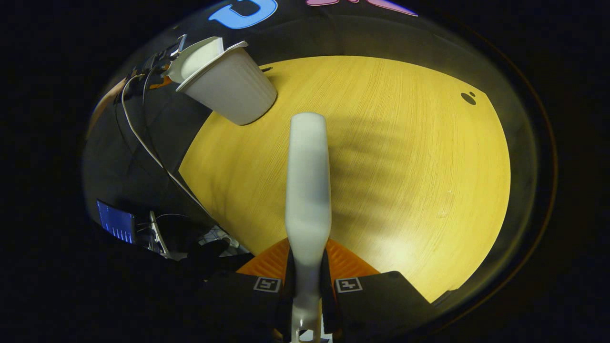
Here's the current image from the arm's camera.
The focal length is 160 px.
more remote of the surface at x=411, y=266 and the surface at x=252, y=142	The surface at x=252, y=142
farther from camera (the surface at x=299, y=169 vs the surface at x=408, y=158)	The surface at x=408, y=158
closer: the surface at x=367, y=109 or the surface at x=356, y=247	The surface at x=356, y=247
